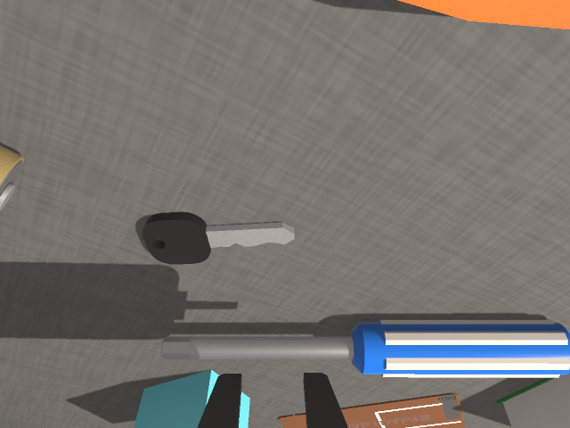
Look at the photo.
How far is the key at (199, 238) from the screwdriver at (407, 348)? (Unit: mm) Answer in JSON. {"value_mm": 76}
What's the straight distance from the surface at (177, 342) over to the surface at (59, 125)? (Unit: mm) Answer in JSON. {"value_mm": 82}
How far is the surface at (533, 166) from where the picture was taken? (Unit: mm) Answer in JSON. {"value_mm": 107}
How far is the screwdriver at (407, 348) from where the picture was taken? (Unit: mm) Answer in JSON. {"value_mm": 140}
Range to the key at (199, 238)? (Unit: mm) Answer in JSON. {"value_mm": 121}
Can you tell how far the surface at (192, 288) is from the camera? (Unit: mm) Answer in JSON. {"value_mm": 142}
